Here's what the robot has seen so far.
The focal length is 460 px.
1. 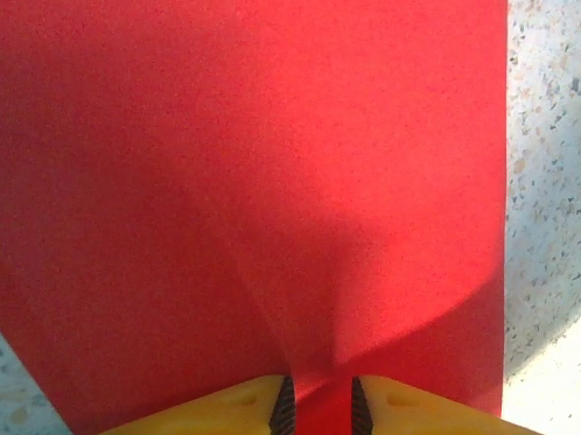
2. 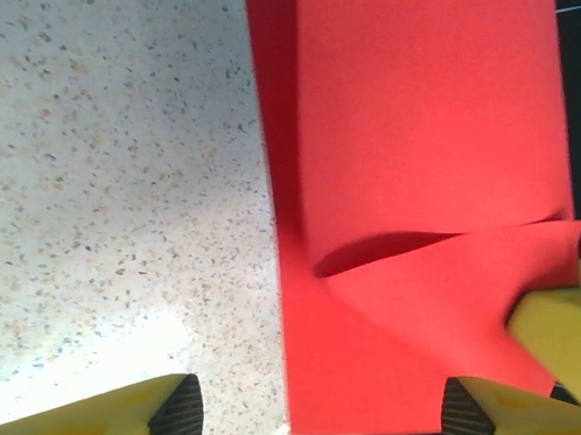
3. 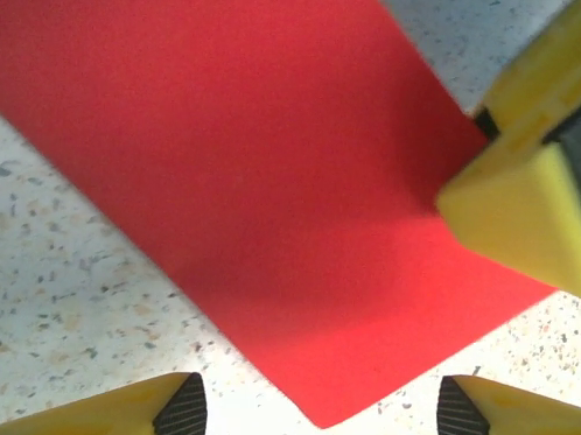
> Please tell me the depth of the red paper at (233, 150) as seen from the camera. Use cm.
13.0
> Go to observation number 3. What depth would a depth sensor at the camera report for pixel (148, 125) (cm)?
13.2
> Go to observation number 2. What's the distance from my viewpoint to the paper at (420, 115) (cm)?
12.0
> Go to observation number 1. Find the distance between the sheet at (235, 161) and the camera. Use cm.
7.3
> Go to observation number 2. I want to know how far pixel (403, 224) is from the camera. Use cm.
12.7
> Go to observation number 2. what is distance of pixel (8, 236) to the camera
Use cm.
20.2
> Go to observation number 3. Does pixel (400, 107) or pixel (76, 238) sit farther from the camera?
pixel (76, 238)
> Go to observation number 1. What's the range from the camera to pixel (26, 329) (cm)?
6.4
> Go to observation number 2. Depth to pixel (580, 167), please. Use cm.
57.7
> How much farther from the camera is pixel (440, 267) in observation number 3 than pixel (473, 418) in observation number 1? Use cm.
6.1
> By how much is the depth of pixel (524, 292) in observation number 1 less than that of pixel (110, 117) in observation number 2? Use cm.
9.6
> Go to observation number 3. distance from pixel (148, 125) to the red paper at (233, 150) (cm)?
2.5
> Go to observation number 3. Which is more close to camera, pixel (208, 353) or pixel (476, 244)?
pixel (476, 244)
